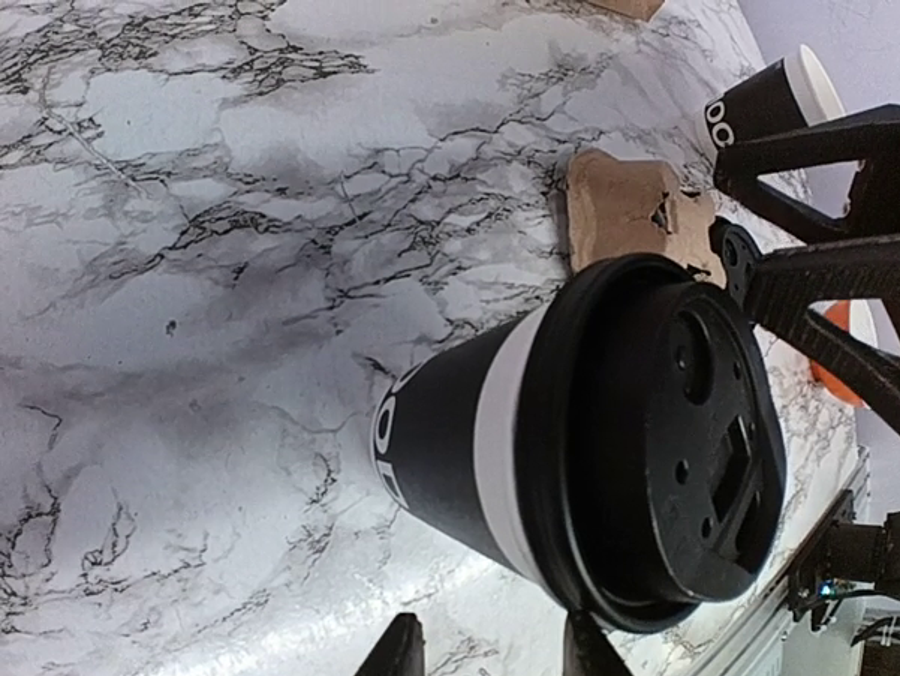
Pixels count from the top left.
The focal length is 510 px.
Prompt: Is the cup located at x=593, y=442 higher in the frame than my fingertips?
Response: yes

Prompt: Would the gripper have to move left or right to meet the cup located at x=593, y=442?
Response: right

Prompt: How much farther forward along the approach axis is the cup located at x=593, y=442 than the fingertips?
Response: ~0.4 inches

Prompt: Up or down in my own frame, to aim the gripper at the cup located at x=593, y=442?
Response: up

